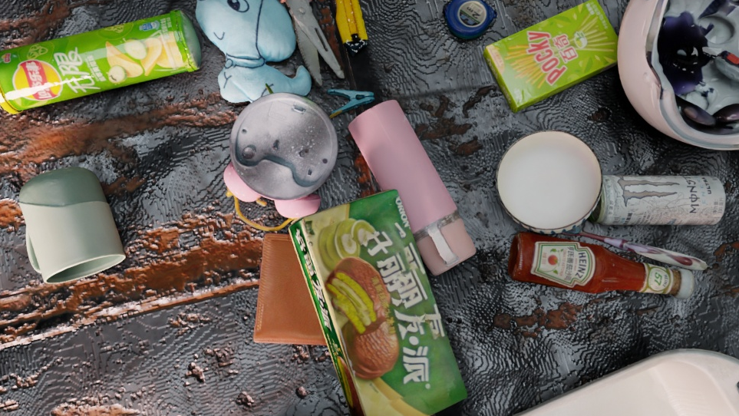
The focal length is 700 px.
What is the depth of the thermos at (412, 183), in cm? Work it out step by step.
Opposite edges: (368, 108), (456, 265)
Actual size parallel to the image plane ≈ 20.1 cm
Apparent size = √((456 − 368)² + (265 − 108)²) = 180 px
Depth = focal length × actual size / apparent size = 700 × 20.1 / 180 = 78.2 cm
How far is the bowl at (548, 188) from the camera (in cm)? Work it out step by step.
Opposite edges: (496, 182), (602, 182)
Actual size parallel to the image plane ≈ 12.1 cm
Apparent size = 602 − 496 = 106 px
Depth = focal length × actual size / apparent size = 700 × 12.1 / 106 = 79.9 cm
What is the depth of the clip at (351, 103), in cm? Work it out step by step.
Opposite edges: (329, 115), (374, 93)
Actual size parallel to the image plane ≈ 5.9 cm
Apparent size = √((374 − 329)² + (115 − 93)²) = 50 px
Depth = focal length × actual size / apparent size = 700 × 5.9 / 50 = 82.6 cm
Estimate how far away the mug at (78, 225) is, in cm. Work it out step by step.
Opposite edges: (51, 170), (83, 277)
Actual size parallel to the image plane ≈ 12.0 cm
Apparent size = √((83 − 51)² + (277 − 170)²) = 112 px
Depth = focal length × actual size / apparent size = 700 × 12.0 / 112 = 75.0 cm
